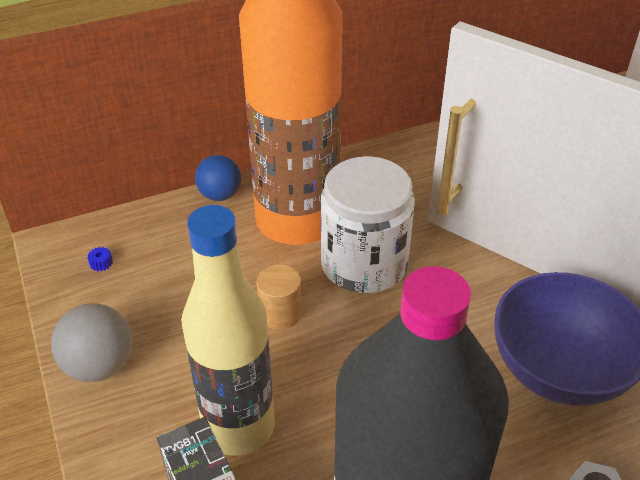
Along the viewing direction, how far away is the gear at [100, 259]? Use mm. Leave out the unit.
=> 787
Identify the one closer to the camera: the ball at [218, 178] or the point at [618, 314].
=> point at [618, 314]
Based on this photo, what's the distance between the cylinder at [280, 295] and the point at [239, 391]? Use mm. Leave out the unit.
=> 137
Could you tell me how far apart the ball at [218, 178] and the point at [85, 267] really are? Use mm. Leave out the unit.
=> 160
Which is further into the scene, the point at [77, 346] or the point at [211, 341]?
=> point at [77, 346]
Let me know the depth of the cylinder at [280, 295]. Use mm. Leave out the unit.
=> 708
